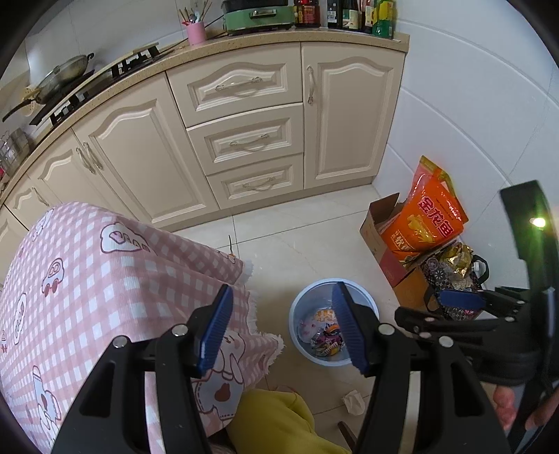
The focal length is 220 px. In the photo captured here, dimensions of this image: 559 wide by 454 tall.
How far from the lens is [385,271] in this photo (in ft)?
2.638

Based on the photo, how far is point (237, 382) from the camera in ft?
0.559

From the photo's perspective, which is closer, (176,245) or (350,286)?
(176,245)

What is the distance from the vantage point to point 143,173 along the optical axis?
2.236 ft

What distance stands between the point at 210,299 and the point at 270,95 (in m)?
0.623

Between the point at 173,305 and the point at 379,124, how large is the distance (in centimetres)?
94.3

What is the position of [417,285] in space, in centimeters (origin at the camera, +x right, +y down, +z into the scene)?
(44.9, 17.0, 59.6)

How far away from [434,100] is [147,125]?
0.956 m

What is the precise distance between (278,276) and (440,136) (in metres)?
0.823

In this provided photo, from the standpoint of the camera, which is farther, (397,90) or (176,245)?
(397,90)

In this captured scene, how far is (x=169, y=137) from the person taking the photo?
603 mm

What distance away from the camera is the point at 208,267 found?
33.6 cm

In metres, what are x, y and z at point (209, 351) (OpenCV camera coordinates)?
(-0.029, 0.048, 0.074)

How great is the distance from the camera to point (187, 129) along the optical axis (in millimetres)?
604

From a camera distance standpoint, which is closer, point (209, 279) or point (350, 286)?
point (209, 279)

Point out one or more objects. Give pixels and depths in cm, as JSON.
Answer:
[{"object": "checked tabletop", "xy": [104, 279], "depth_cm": 13.1}]

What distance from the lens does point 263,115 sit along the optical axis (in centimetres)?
63.7

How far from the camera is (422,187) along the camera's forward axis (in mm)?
637
